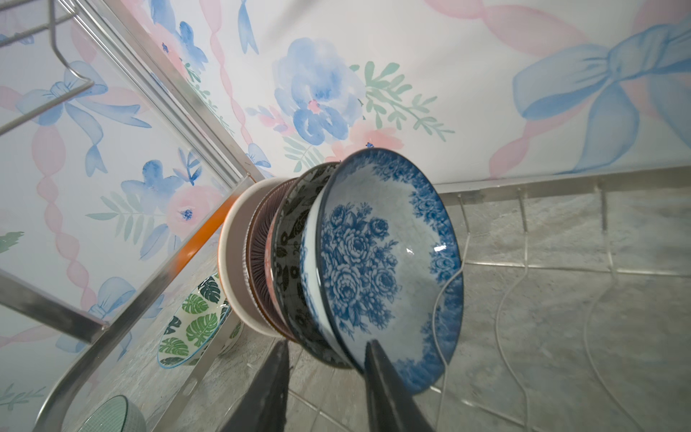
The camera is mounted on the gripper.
Between the blue-white floral bowl at (366, 262) and the black-white leaf bowl at (292, 239), the greater distance from the camera belongs to the blue-white floral bowl.
Comparing point (474, 415) and point (398, 353), the more distant object is point (474, 415).
From the viewpoint of this photo, point (325, 64) is 30.6 cm away.
In this image, the depth of point (296, 383) is roughly 7.0 cm.
The distance of the black-white leaf bowl at (292, 239) from the blue-white floral bowl at (366, 262) is about 4.9 cm.
From the camera's viewpoint, the closer of point (344, 72) and point (568, 327) is point (568, 327).
Point (455, 156) is at a depth of 29.4 cm.
distance from point (344, 72) to point (296, 383) is roughly 31.3 cm
